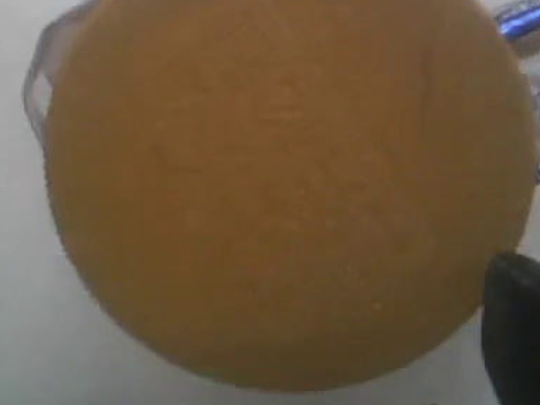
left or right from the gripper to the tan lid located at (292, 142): right
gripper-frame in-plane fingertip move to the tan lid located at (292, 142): 0.7 in to the right, 1.0 in up
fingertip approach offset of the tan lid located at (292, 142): 1.0 in
